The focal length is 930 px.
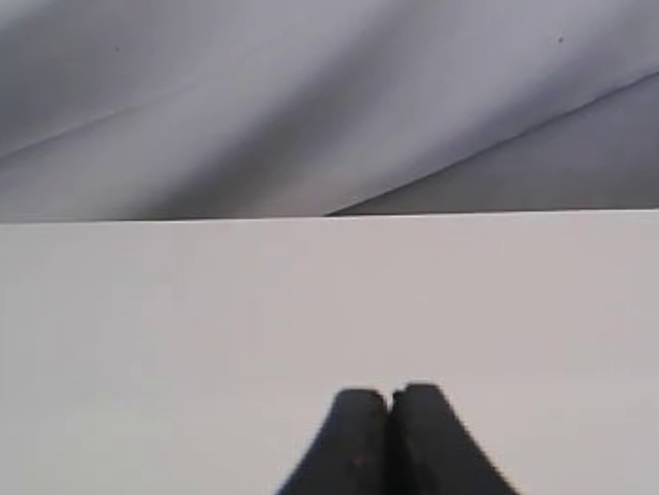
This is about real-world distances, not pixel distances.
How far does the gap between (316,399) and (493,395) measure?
0.308ft

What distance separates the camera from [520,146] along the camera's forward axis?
92.0cm

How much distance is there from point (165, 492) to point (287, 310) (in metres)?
0.170

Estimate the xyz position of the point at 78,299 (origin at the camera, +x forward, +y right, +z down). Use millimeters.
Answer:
(609, -161, 33)

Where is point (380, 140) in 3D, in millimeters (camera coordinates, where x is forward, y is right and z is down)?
(921, 51, -106)

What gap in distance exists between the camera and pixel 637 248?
2.069 ft

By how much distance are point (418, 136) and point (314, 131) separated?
0.103 meters

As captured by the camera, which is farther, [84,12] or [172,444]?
[84,12]

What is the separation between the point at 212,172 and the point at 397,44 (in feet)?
0.737

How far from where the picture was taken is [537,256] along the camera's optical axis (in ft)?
2.069

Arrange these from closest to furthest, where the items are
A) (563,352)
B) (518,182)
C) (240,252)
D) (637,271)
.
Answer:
1. (563,352)
2. (637,271)
3. (240,252)
4. (518,182)

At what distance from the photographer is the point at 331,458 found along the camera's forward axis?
9.5 centimetres

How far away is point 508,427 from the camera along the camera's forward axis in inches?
18.20

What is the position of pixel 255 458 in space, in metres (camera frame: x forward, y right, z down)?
(0.454, -0.035, 0.102)

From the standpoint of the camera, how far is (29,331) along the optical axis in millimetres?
578

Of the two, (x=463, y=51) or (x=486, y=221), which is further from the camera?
(x=463, y=51)

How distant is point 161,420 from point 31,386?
0.281ft

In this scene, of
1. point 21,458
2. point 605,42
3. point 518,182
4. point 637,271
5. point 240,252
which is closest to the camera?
point 21,458

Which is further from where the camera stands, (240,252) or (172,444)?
(240,252)

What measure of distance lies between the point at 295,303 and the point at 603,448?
22.1 cm

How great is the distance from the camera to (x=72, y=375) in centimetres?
52.9

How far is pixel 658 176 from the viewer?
93.0cm

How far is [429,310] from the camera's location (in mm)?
571
